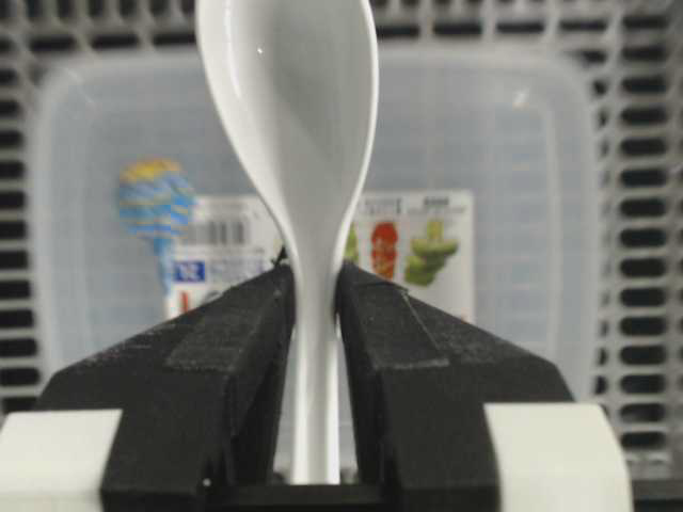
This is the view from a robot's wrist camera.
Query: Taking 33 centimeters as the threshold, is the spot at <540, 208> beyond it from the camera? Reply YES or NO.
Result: NO
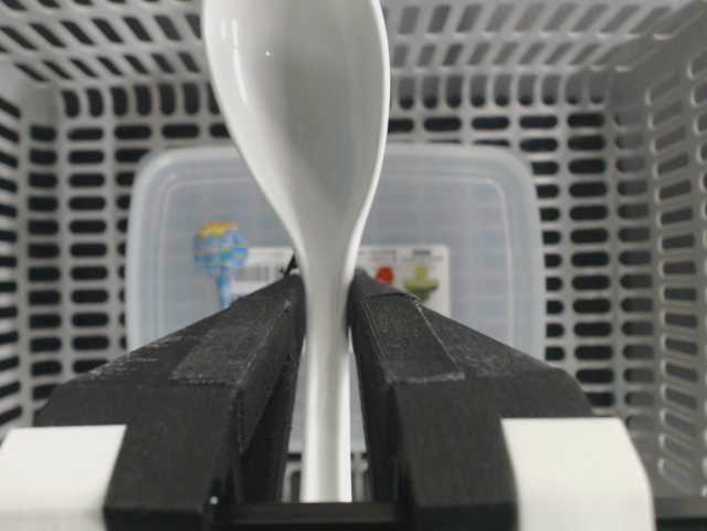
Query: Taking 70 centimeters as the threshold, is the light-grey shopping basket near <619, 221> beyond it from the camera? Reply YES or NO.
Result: NO
